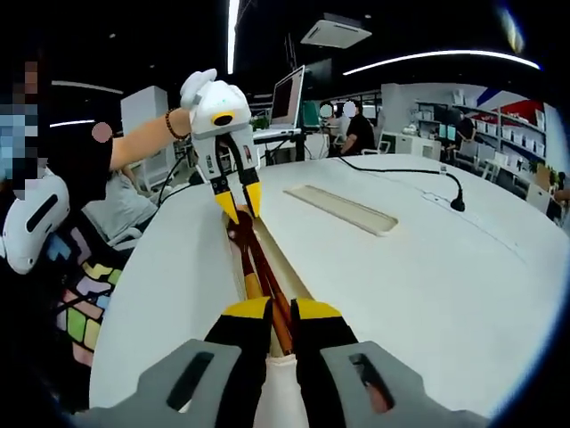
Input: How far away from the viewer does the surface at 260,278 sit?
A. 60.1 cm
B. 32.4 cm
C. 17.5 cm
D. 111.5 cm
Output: C
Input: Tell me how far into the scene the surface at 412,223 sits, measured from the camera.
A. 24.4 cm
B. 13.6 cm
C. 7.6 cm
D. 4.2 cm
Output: A
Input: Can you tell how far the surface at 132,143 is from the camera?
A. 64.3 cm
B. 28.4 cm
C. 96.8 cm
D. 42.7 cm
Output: B
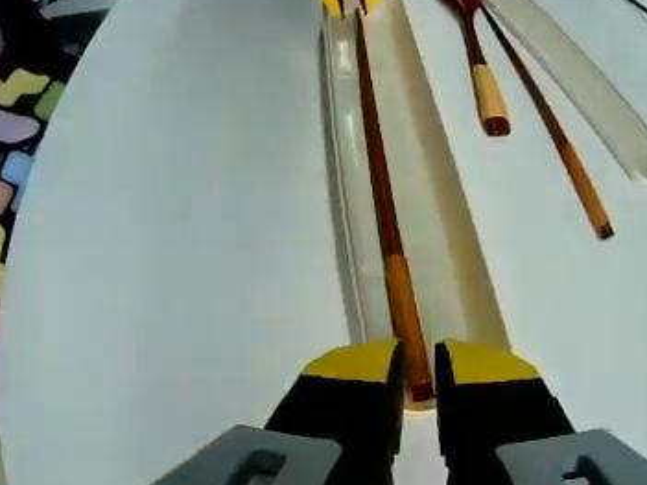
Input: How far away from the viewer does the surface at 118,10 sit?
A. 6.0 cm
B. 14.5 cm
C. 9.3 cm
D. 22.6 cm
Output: D
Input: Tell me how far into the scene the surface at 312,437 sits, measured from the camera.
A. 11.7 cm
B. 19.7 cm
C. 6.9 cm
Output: C
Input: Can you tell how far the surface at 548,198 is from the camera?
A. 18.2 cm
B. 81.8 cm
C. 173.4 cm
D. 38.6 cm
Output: A
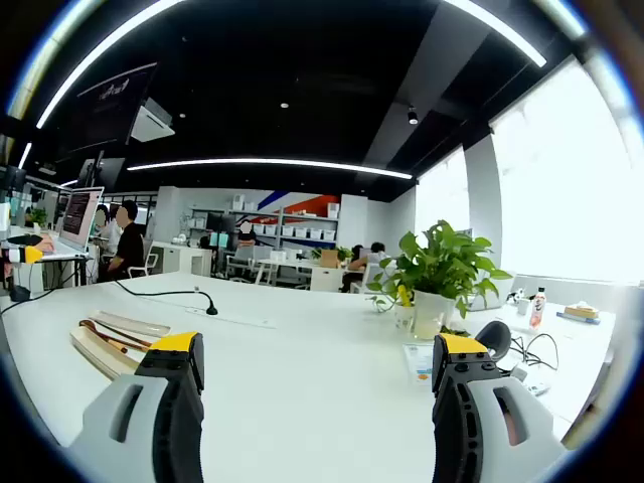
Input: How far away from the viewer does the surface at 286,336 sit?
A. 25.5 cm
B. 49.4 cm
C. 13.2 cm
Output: B
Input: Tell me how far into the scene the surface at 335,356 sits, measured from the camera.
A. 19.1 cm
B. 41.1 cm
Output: B
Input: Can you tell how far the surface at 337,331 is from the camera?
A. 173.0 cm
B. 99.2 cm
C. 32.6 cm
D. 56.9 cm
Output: D
